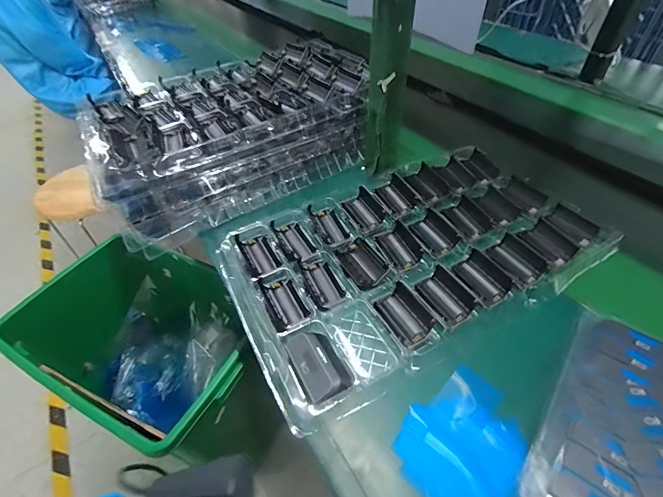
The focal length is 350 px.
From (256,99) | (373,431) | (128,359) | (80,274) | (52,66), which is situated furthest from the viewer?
(52,66)

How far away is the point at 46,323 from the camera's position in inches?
29.48

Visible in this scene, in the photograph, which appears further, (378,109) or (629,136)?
(629,136)

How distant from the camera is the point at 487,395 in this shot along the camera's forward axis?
354 mm

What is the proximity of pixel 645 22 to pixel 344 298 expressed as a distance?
136.5cm

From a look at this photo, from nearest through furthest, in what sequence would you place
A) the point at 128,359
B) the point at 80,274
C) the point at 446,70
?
the point at 80,274 < the point at 128,359 < the point at 446,70

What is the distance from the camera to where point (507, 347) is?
387 mm

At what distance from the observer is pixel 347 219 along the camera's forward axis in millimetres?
532

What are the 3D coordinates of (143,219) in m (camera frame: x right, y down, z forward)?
(-0.281, -0.043, 0.516)

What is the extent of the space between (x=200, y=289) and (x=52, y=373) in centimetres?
39.0

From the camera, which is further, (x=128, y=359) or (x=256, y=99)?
(x=128, y=359)

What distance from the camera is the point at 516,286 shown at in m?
0.427

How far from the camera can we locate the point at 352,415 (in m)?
0.350

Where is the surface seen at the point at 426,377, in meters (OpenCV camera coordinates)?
(0.101, 0.137, 0.368)

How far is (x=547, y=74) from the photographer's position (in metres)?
0.976

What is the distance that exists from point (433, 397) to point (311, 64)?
63.7 centimetres

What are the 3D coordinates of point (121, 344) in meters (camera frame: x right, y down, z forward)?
(-0.515, 0.235, 0.847)

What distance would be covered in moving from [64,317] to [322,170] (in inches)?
26.00

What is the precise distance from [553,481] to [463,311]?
0.177 meters

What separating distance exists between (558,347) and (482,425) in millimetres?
126

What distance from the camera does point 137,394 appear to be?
872mm

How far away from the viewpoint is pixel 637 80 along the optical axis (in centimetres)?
114.7

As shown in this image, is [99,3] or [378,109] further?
[99,3]
